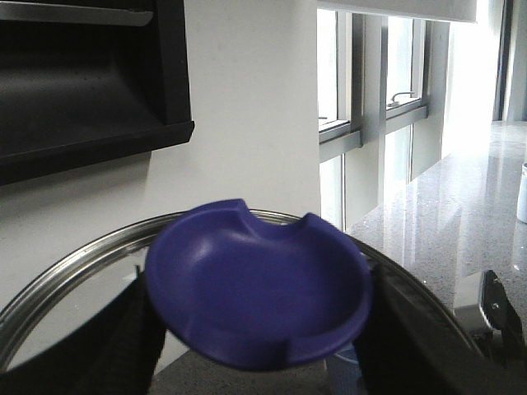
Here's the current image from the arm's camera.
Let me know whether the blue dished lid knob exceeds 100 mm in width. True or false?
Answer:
false
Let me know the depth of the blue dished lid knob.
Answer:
109 mm
